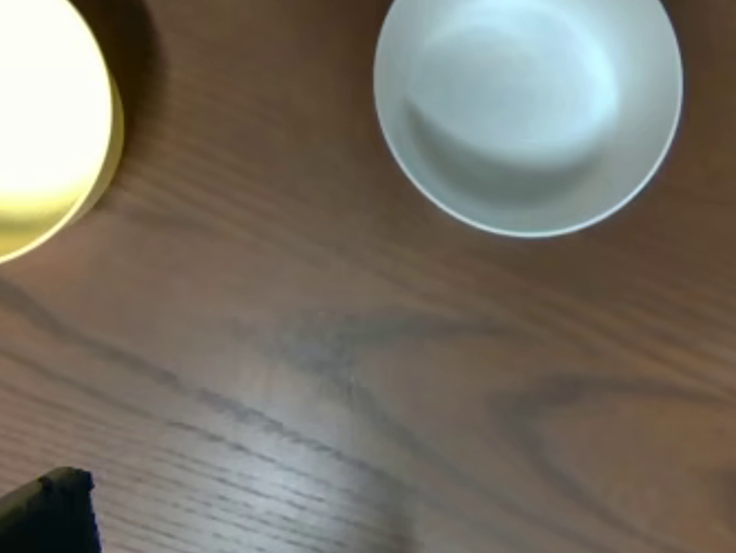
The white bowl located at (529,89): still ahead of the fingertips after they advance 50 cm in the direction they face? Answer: No
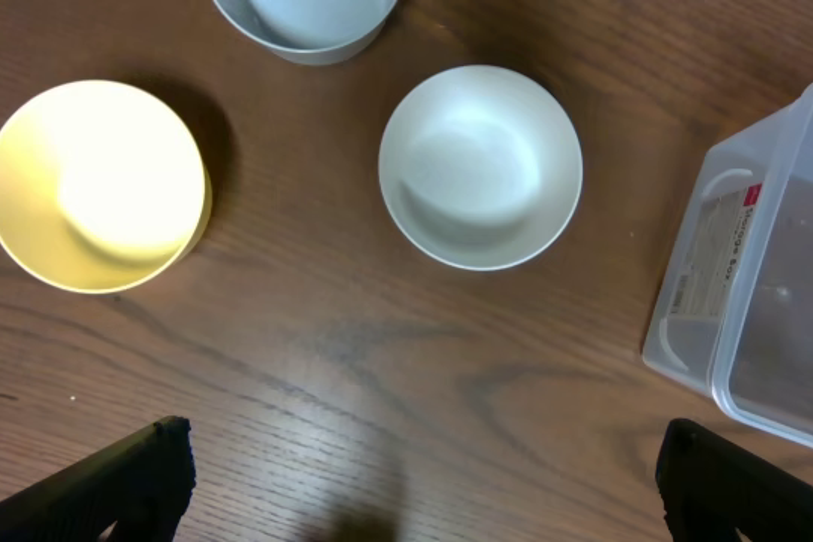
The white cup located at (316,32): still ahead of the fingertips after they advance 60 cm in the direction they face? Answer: No
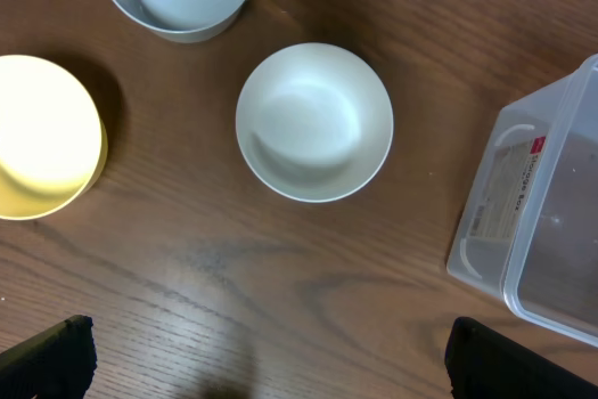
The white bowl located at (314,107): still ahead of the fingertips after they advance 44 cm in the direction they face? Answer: No
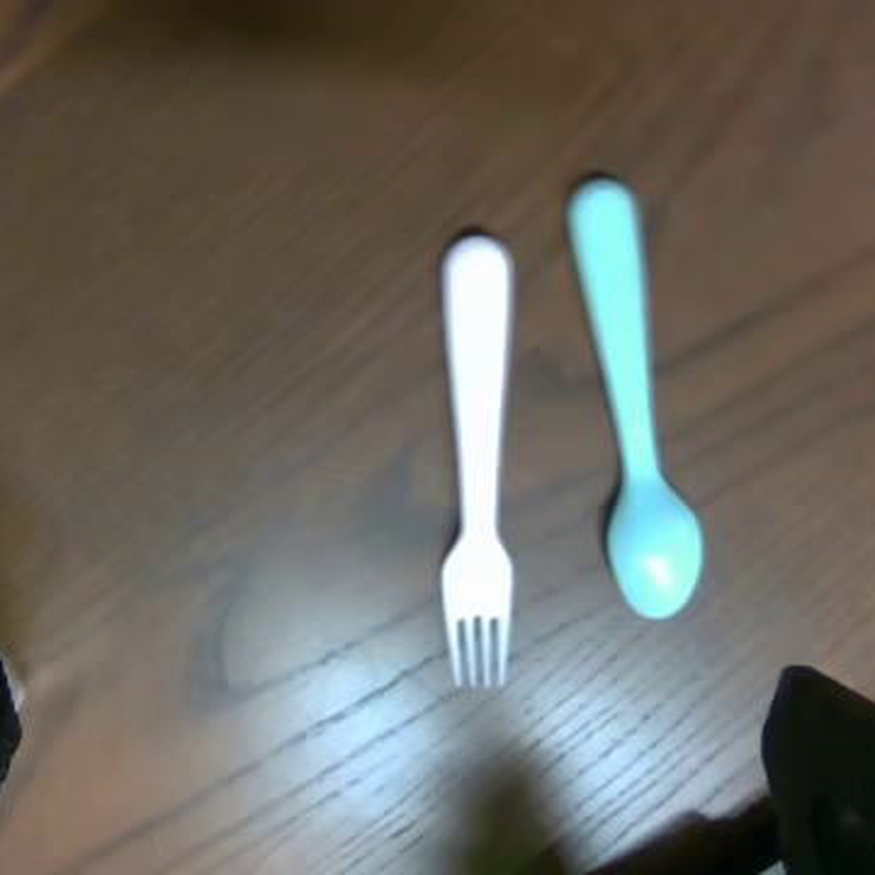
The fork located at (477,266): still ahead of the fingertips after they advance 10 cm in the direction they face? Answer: Yes
